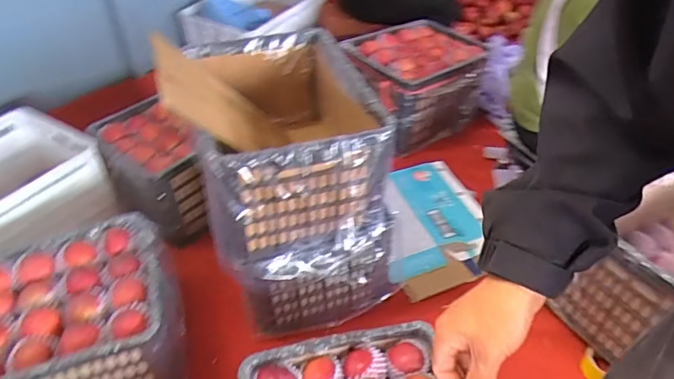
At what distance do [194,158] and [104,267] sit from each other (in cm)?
38.2

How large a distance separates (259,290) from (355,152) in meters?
0.419

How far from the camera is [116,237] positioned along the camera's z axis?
1.212 m

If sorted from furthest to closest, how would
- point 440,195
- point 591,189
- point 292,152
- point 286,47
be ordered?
point 440,195 → point 286,47 → point 292,152 → point 591,189

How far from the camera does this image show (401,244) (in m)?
1.722

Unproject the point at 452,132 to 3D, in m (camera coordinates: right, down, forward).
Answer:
(0.465, -0.230, 2.017)

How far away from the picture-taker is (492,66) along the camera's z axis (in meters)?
2.180

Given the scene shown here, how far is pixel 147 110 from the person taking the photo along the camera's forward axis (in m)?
1.628

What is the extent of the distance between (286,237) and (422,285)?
19.70 inches

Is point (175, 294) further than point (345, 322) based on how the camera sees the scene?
No

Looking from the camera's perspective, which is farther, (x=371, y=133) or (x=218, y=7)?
(x=218, y=7)

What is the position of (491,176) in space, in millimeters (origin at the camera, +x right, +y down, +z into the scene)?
(561, -47, 1809)

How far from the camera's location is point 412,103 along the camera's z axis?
1766mm

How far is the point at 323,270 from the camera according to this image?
1179 mm

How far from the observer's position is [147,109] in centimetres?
162.5

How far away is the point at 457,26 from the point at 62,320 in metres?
2.336

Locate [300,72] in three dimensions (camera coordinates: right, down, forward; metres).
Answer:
(-0.102, -0.327, 1.390)

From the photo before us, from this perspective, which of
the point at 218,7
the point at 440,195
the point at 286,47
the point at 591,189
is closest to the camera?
the point at 591,189

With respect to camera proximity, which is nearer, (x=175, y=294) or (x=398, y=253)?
(x=175, y=294)

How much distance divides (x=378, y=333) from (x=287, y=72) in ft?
2.470

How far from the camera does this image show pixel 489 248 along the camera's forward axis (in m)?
0.425

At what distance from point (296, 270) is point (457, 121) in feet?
3.792

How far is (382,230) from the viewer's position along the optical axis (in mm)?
1190
